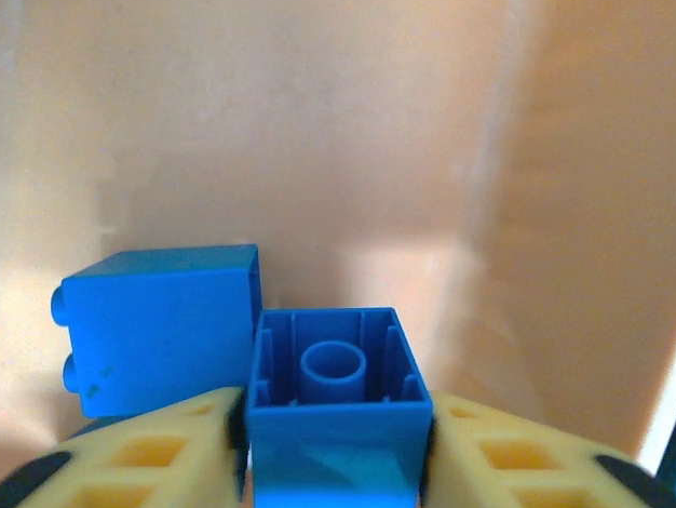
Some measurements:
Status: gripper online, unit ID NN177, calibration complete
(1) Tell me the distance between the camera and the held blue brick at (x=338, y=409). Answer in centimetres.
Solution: It's roughly 7.3 cm from the lens.
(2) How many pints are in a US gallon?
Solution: There are 8 pints in a US gallon.
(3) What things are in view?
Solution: Blue toy bricks, yellow gripper fingers, a tan surface
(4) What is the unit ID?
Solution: NN177
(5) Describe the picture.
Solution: A yellow gripper holds a blue toy brick with its hollow side showing, next to another blue brick lying on its side over a tan surface.
